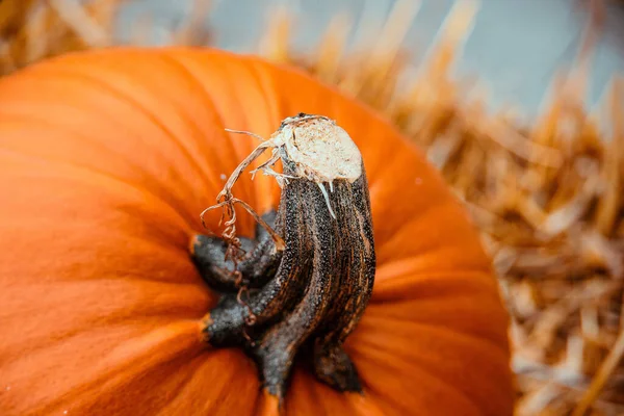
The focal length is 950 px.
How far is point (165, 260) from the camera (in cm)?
35.5
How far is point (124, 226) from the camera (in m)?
0.353
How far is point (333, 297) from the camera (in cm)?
33.2
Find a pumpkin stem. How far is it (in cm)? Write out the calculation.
Pixel: (296, 259)
Edge pixels: (278, 398), (319, 115)
Apparent size = sqrt((319 - 278)**2 + (398 - 115)**2) = 286 px
Real size ~ 10.0 cm
Distance = focal length * real size / apparent size = 950 * 10.0 / 286 = 33.2 cm
